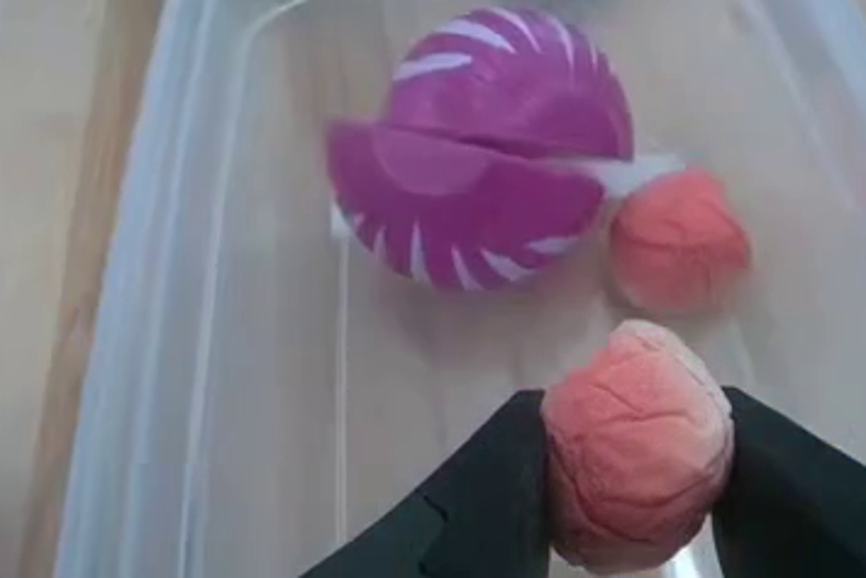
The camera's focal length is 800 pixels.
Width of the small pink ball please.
2.8 centimeters
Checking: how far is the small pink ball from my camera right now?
15.4 centimeters
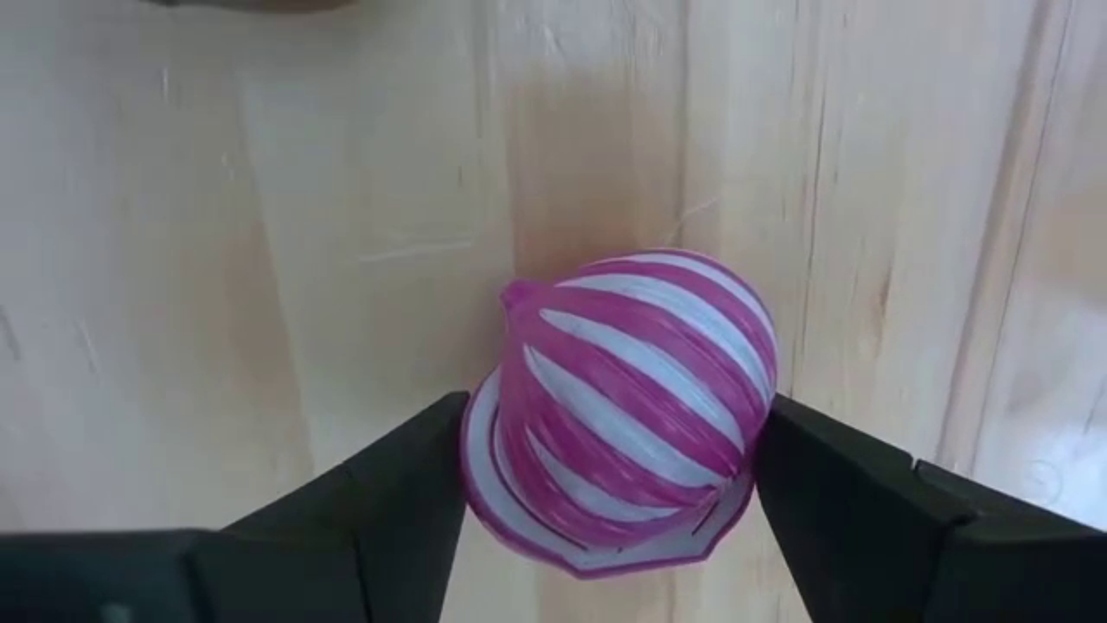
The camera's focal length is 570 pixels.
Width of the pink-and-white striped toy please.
4.5 centimeters
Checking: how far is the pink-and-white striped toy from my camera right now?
7.9 centimeters
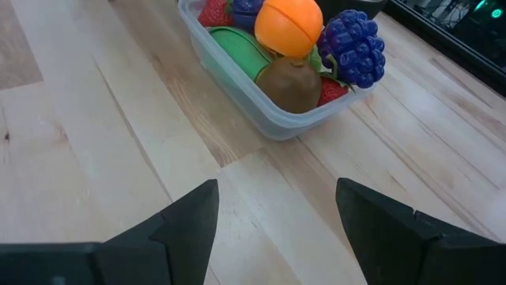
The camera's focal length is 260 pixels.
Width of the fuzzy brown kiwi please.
4.8 centimeters
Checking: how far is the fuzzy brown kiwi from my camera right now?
18.5 centimeters
